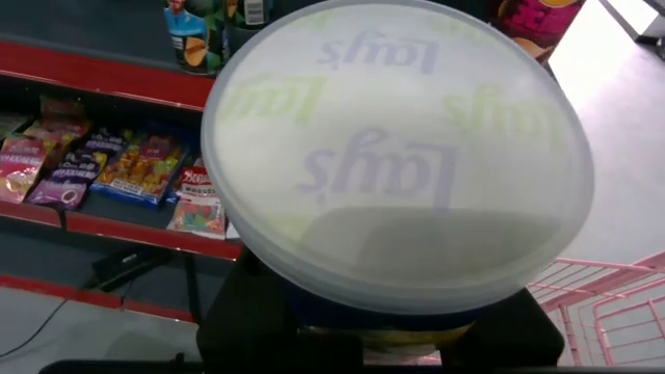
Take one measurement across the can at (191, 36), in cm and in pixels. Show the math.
Actual size ≈ 5.9 cm
Edge pixels: (171, 40), (224, 32)
Size in the image = sqrt((224 - 171)^2 + (40 - 32)^2) = 54 px
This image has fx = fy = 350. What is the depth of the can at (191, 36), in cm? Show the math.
Distance = focal length * actual size / size in the image = 350 * 5.9 / 54 = 38.2 cm
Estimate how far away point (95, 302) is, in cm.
102.8
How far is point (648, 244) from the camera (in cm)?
149.1
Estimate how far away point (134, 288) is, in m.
1.05
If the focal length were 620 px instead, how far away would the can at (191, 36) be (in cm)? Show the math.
Distance = focal length * actual size / size in the image = 620 * 5.9 / 54 = 67.7 cm
